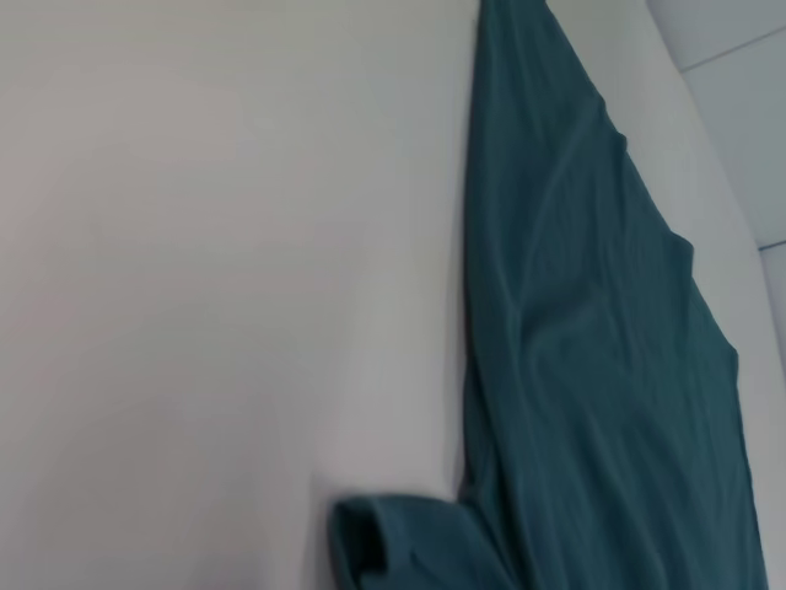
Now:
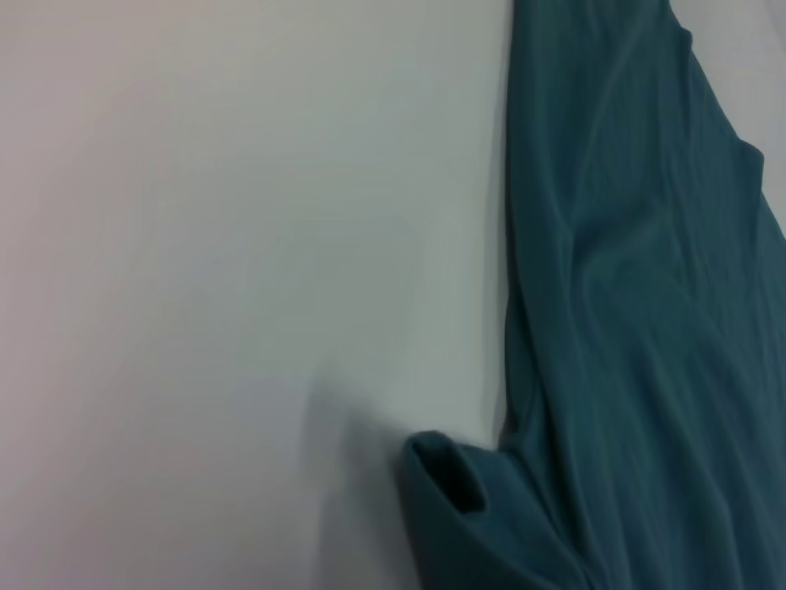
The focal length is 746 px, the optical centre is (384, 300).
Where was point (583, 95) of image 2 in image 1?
[530, 193]
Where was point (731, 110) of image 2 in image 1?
[663, 204]
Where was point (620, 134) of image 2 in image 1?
[563, 226]
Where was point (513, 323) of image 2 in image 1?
[470, 389]
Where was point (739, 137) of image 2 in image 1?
[671, 229]
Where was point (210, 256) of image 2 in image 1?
[226, 325]
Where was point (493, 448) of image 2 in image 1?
[452, 498]
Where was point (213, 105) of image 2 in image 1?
[230, 202]
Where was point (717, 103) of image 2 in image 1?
[650, 199]
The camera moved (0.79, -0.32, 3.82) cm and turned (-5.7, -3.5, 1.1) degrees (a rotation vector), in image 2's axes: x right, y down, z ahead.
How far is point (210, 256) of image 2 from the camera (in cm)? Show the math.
Match in image 1: (226, 325)
Lens distortion: small
With the camera's turn undone = (226, 325) rotated by (5.7, 3.5, -1.1) degrees = (273, 253)
Parallax in x = 273 - 210 = 63 px
Pixels from centre = 273 - 384 = -111 px
Depth = (focal length * move right - pixels from centre * move ahead) / parallax = (746 * 0.79 - (-111) * 3.82) / 63 = (589.34 - (-424.02)) / 63 = 1013.36 / 63 = 16.1 cm
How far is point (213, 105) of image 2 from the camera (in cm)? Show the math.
Match in image 1: (230, 202)
Lens distortion: small
With the camera's turn undone = (230, 202) rotated by (5.7, 3.5, -1.1) degrees = (272, 129)
Parallax in x = 272 - 213 = 59 px
Pixels from centre = 272 - 384 = -112 px
Depth = (focal length * move right - pixels from centre * move ahead) / parallax = (746 * 0.79 - (-112) * 3.82) / 59 = (589.34 - (-427.84)) / 59 = 1017.18 / 59 = 17.2 cm
